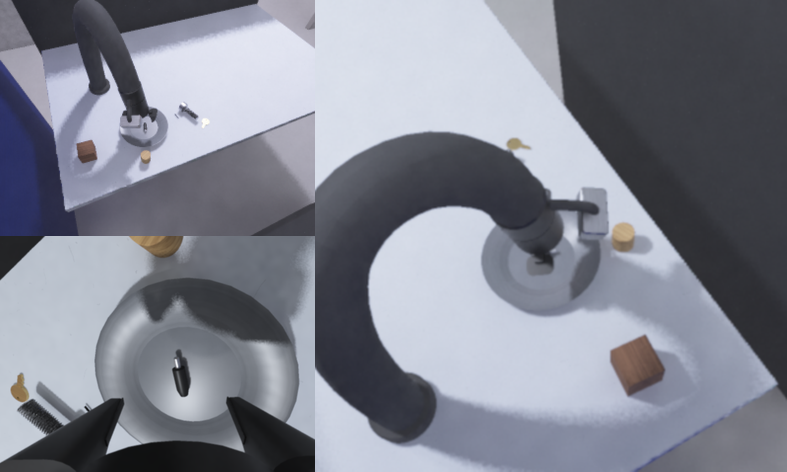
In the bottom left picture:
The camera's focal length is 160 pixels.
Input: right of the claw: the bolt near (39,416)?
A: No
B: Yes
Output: A
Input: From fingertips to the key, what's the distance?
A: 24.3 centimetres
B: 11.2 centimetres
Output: A
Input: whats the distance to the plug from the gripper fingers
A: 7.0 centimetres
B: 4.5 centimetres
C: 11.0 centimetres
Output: B
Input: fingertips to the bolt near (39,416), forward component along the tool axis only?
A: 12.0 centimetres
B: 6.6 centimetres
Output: B
